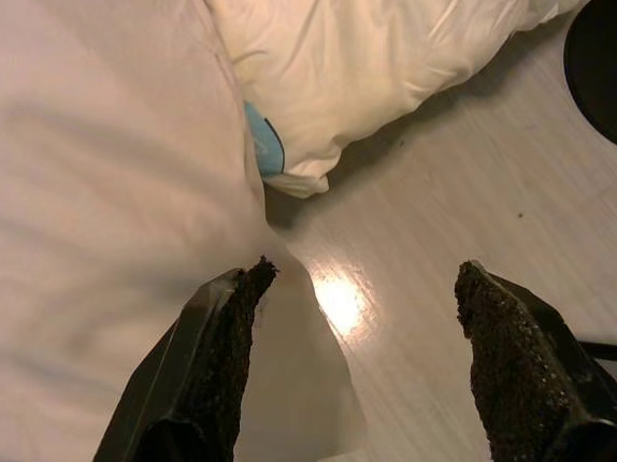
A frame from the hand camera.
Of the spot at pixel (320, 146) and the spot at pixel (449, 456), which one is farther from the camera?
spot at pixel (449, 456)

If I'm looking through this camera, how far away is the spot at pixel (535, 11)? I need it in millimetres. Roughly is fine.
387

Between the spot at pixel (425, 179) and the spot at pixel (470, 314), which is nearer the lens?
spot at pixel (470, 314)

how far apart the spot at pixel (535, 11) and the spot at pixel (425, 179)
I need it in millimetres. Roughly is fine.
342

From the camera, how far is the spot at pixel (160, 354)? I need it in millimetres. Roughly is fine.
76

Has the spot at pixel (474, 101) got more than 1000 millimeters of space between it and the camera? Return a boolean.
false

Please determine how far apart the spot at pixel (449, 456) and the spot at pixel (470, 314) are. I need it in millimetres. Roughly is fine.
693

